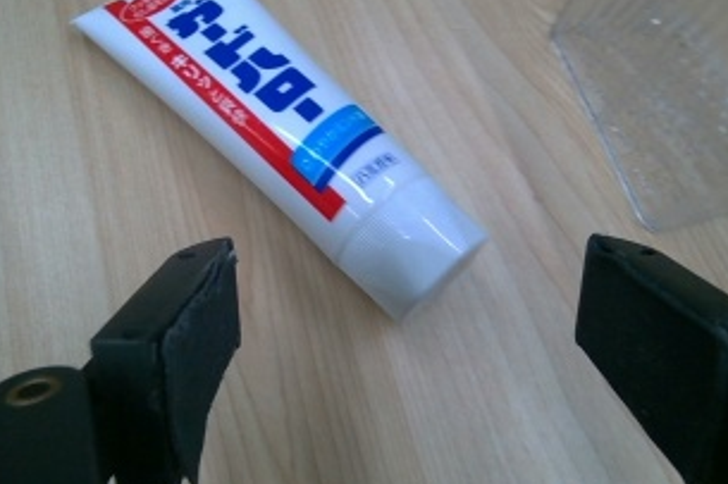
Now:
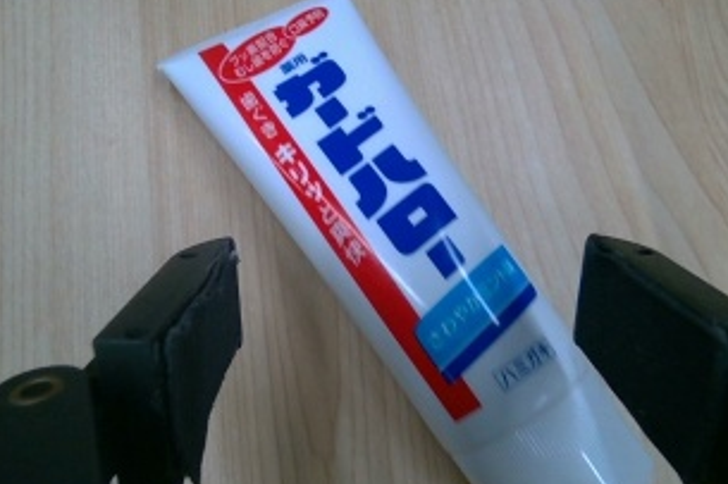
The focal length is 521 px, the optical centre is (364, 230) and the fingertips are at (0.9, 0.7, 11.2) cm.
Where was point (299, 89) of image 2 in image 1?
[187, 21]
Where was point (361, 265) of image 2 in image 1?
[245, 125]
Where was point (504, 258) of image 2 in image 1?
[356, 110]
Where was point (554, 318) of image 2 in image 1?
[403, 148]
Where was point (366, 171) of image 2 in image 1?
[243, 65]
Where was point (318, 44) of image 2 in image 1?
out of view
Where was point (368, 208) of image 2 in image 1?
[247, 87]
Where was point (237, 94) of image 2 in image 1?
[137, 28]
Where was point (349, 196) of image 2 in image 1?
[231, 81]
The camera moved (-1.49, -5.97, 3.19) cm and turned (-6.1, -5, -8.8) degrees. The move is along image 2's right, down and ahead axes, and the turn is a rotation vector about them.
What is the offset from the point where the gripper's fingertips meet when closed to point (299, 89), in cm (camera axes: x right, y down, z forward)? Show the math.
Match in image 1: (187, 21)
Lens distortion: small
Corrected for the turn = (187, 21) rotated by (6.1, 5, 8.8) degrees = (267, -63)
Shift in y = -63 − 89 = -152 px
Pixels from centre = -63 − 230 = -293 px
Depth = (focal length × move down − pixels from centre × move ahead) ÷ shift = (521 × (-5.97) − (-293) × 3.19) ÷ (-152) = (-3110.37 − (-934.67)) ÷ (-152) = -2175.7 ÷ (-152) = 14.3 cm
Right of the camera = (x − centre x) × depth ÷ focal length = (299 − 364) × 14.3 ÷ 521 = -1.8 cm
Down from the camera = (y − centre y) × depth ÷ focal length = (89 − 230) × 14.3 ÷ 521 = -3.9 cm
Offset = (right, down, depth) − fingertips = (-1.8, -3.9, 14.3) − (0.9, 0.7, 11.2) = (-2.7, -4.6, 3.1) cm
Between the fingers? no
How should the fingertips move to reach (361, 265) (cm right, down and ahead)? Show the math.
Match in image 1: (245, 125)
Lens distortion: small
Corrected for the turn = (245, 125) rotated by (6.1, 5, 8.8) degrees = (311, 54)
Shift in y = 54 − 265 = -211 px
Pixels from centre = 54 − 230 = -176 px
Depth = (focal length × move down − pixels from centre × move ahead) ÷ shift = (521 × (-5.97) − (-176) × 3.19) ÷ (-211) = (-3110.37 − (-561.44)) ÷ (-211) = -2548.93 ÷ (-211) = 12.1 cm
Right of the camera = (x − centre x) × depth ÷ focal length = (361 − 364) × 12.1 ÷ 521 = -0.1 cm
Down from the camera = (y − centre y) × depth ÷ focal length = (265 − 230) × 12.1 ÷ 521 = 0.8 cm
Offset = (right, down, depth) − fingertips = (-0.1, 0.8, 12.1) − (0.9, 0.7, 11.2) = (-1.0, 0.1, 0.9) cm
Between the fingers? maybe
